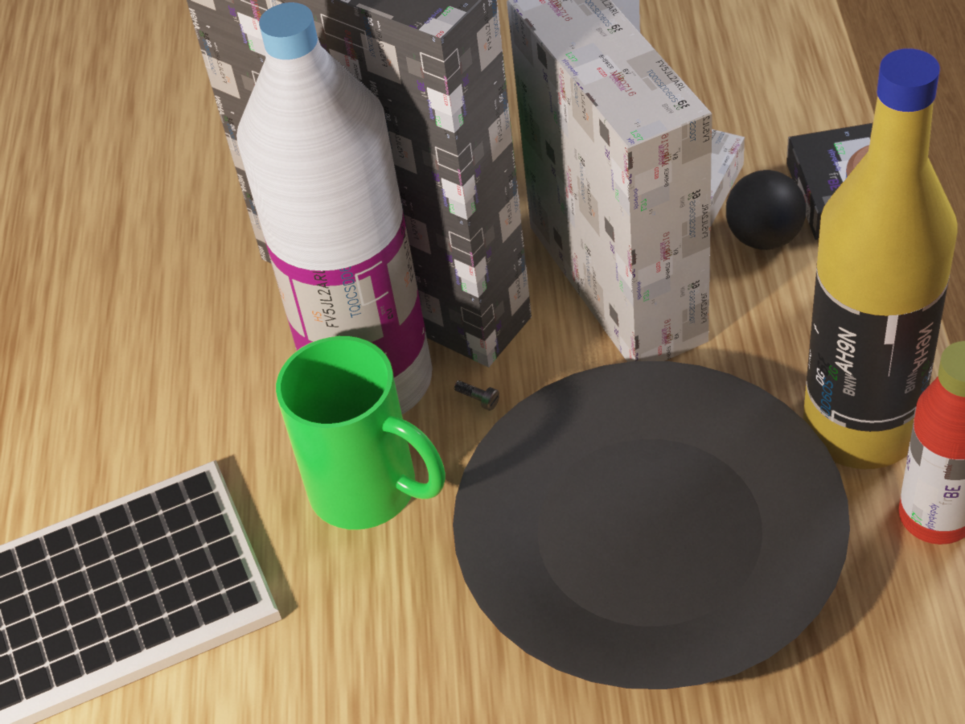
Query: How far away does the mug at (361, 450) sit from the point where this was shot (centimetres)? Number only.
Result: 100
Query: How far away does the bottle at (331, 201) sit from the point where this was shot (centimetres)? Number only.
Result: 95
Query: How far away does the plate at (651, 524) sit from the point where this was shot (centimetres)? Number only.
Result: 103
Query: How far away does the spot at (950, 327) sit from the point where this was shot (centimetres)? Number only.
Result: 205
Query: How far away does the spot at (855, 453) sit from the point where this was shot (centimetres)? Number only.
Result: 104
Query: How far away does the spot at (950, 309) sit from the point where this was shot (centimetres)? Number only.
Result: 206
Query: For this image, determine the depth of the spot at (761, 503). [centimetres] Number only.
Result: 104
